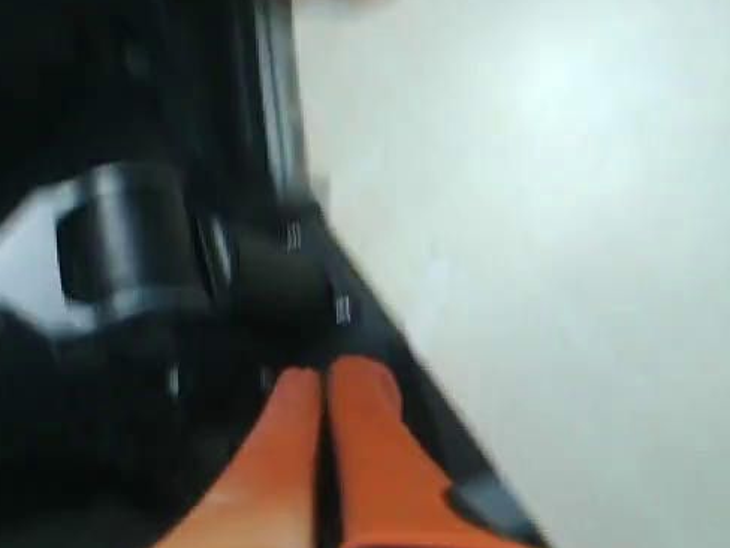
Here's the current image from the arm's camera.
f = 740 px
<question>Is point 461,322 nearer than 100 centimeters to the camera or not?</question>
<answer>Yes</answer>
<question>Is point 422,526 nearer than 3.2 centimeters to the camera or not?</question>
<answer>No</answer>
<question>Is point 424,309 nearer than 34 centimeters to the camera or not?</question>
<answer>No</answer>
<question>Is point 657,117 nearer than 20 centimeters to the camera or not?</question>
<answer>No</answer>
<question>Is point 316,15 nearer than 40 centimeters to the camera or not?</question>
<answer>No</answer>
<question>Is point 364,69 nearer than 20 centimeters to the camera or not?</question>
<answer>No</answer>
